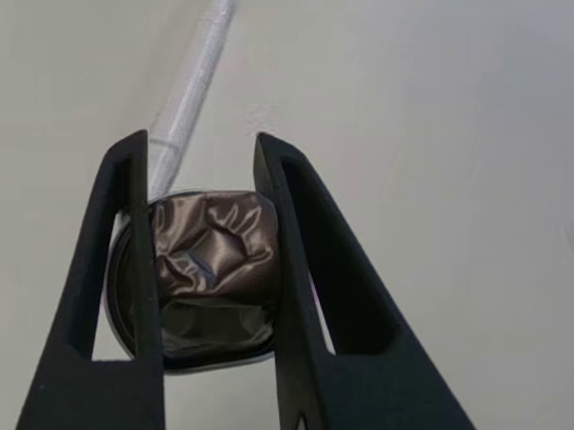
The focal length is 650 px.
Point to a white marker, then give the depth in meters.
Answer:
(195, 76), 0.302 meters

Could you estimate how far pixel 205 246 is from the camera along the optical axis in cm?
10.2

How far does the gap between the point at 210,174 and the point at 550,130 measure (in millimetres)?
161

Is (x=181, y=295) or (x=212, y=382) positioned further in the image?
(x=212, y=382)

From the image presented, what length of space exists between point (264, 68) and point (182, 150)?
7.2 centimetres

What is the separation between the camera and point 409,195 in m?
0.29

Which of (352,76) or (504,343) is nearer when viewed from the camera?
(504,343)

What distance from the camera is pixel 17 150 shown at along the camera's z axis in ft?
0.90

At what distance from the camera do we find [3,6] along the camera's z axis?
12.90 inches

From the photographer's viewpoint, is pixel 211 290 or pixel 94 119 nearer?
pixel 211 290

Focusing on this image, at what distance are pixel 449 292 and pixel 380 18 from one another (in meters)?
0.16

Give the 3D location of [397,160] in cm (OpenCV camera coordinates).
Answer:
(4.8, -2.5, 30.4)

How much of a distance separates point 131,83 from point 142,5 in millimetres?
60

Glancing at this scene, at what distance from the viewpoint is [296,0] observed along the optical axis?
36.0 centimetres

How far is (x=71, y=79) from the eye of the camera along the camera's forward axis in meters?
0.30

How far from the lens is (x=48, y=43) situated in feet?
1.04

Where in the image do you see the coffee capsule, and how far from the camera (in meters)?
(216,257), 0.101 meters

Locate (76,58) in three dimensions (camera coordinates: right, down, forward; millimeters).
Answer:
(-107, -80, 313)

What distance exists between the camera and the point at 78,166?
0.28m
